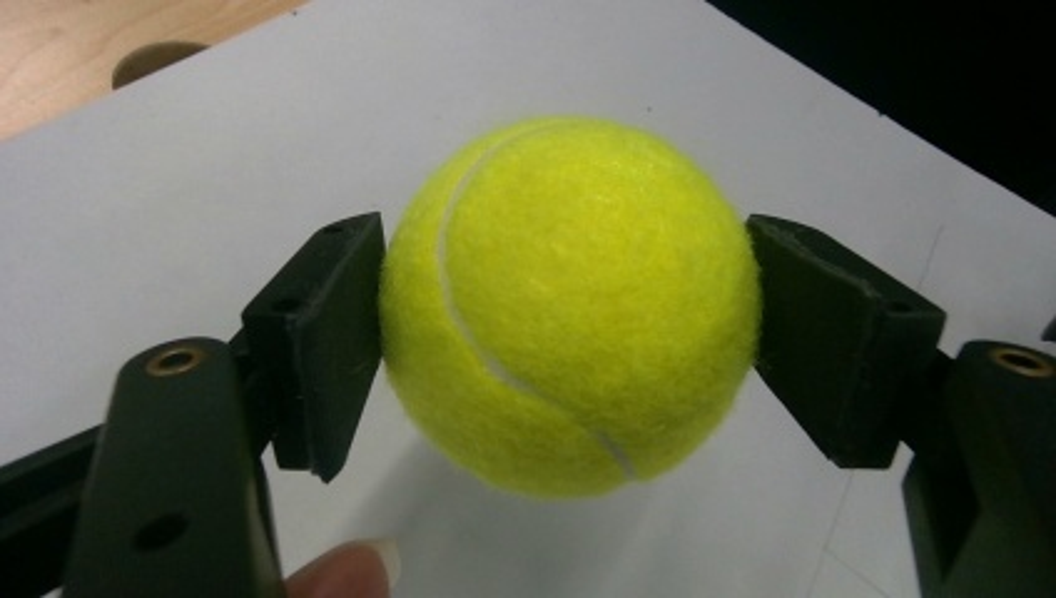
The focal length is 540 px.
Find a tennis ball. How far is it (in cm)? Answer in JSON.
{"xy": [569, 277], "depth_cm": 8.6}
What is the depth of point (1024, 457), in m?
0.057
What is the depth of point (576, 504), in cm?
16.6
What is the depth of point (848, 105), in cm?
30.8
